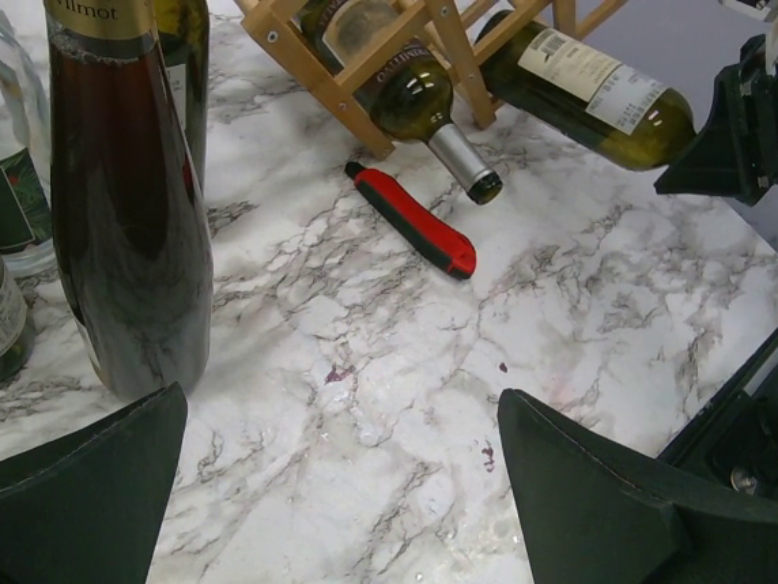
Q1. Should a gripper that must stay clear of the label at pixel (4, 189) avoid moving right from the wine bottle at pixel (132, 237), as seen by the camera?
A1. no

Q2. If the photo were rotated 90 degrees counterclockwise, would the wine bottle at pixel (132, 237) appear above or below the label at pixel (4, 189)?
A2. above

